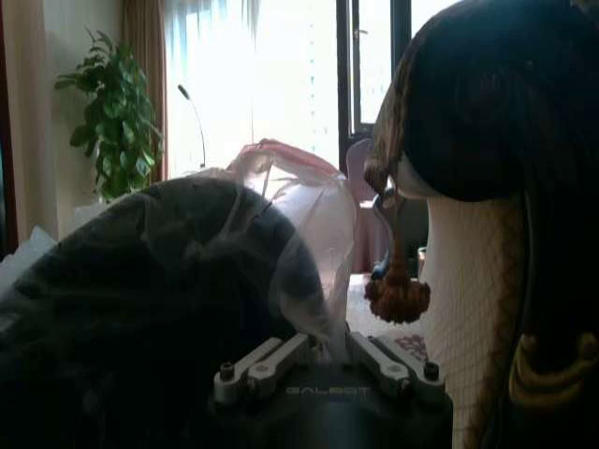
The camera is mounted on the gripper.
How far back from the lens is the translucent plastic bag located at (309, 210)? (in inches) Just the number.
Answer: 8.2
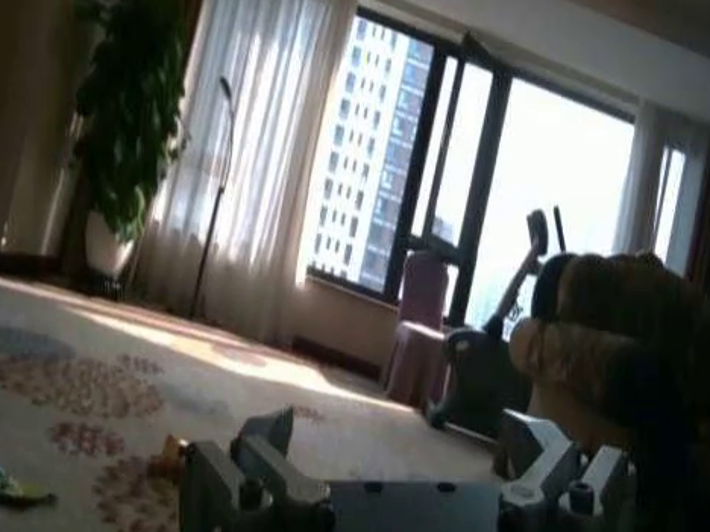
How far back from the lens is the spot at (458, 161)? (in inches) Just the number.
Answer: 166.2
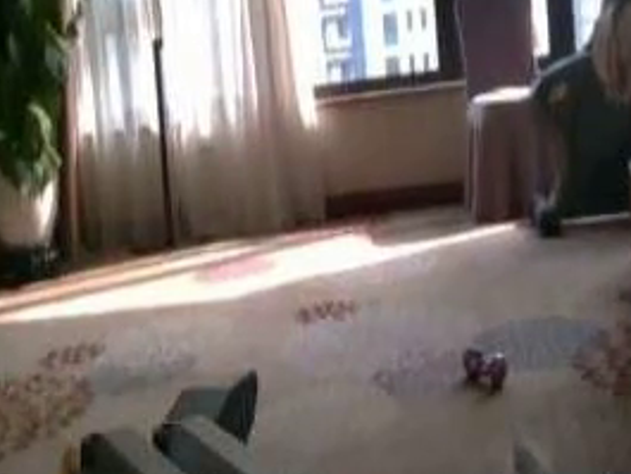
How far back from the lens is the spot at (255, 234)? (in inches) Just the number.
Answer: 157.1
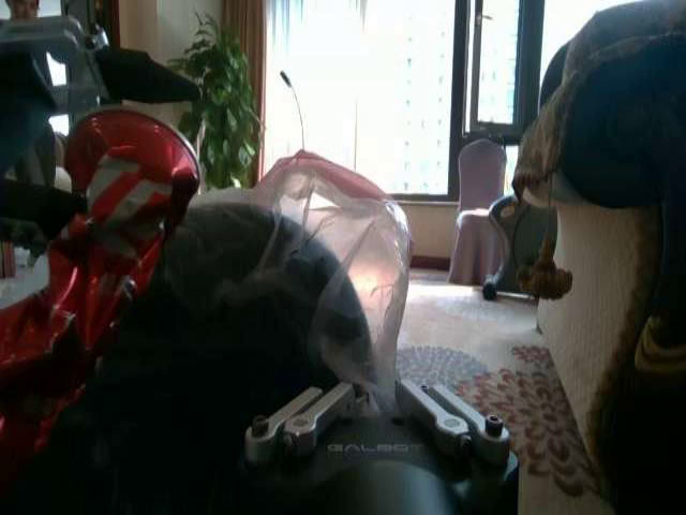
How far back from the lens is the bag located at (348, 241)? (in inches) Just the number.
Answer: 8.1
